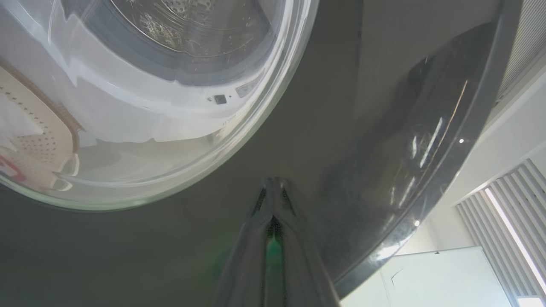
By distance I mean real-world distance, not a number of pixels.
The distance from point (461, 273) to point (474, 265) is 0.16 m.
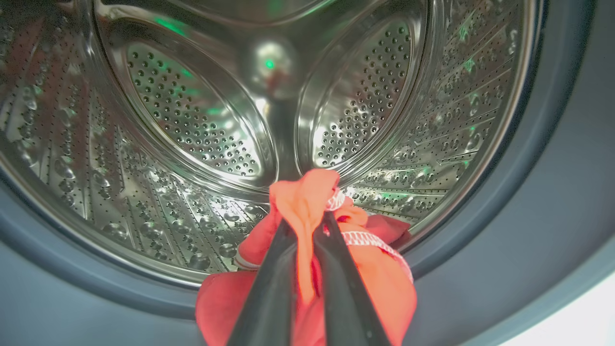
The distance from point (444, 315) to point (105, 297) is 0.23 m.
